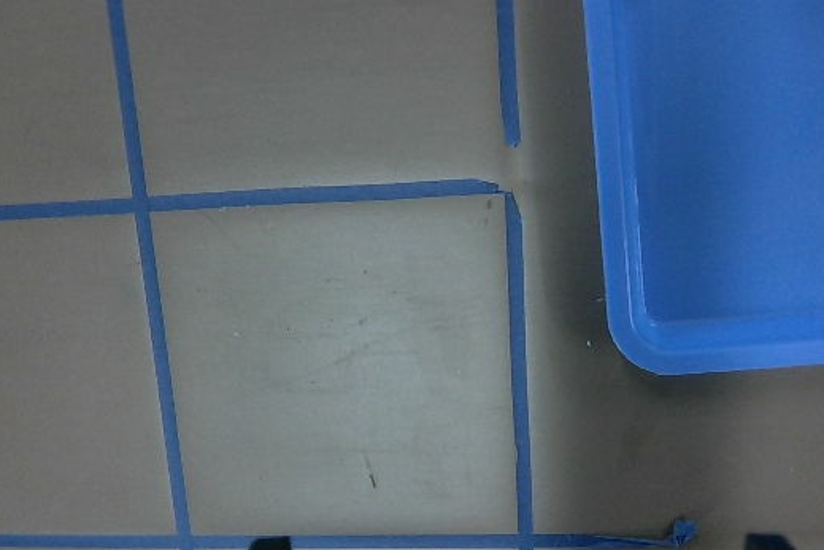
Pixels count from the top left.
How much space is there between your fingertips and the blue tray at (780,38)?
14.5 in
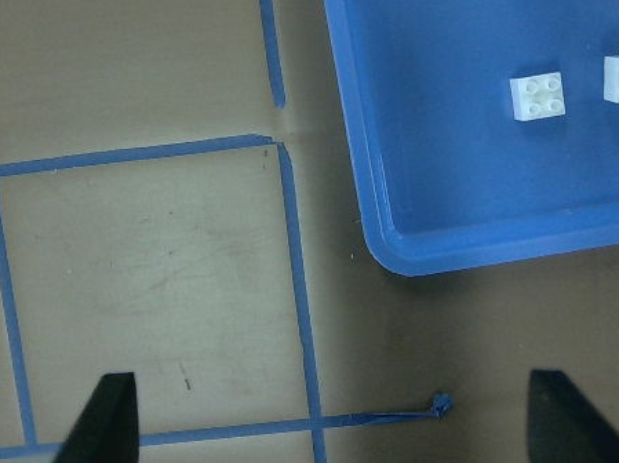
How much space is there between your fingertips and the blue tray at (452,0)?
15.4 in
